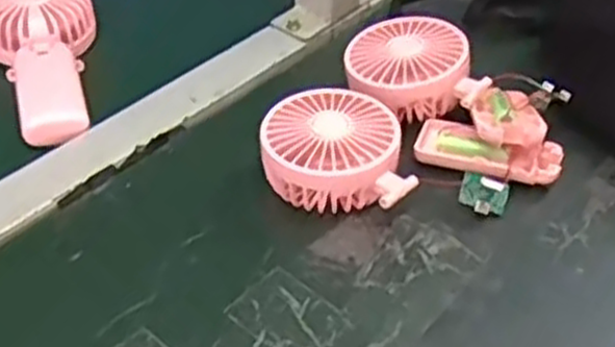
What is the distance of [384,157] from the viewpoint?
20.14 inches

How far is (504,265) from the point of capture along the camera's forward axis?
48.7cm

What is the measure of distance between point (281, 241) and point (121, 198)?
108mm

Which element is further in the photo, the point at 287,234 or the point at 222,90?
the point at 222,90

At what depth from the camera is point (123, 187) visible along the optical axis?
53.4 centimetres

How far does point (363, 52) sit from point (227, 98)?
104mm

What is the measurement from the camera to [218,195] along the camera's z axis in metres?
0.524

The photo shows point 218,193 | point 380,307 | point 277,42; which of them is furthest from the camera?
point 277,42

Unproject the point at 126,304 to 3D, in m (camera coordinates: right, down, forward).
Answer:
(-0.101, 0.073, 0.470)

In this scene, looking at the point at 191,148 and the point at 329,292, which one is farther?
the point at 191,148

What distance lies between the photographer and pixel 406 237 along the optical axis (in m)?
0.509

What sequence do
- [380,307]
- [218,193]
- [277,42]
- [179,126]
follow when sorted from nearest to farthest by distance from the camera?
[380,307]
[218,193]
[179,126]
[277,42]

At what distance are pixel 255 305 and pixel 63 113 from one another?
0.203 meters

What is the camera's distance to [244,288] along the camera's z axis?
0.478m

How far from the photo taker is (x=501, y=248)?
0.497 meters

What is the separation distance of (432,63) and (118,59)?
398 millimetres

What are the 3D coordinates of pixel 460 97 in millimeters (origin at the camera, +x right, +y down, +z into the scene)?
(105, -52, 564)

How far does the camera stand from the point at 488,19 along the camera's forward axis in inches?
26.68

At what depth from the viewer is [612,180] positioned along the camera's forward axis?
54.5 cm

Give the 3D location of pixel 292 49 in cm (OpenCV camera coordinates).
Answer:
(-1.1, -9.7, 64.7)

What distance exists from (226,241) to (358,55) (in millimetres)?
173

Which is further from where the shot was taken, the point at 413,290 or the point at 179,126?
the point at 179,126

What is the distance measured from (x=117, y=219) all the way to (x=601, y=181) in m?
0.314
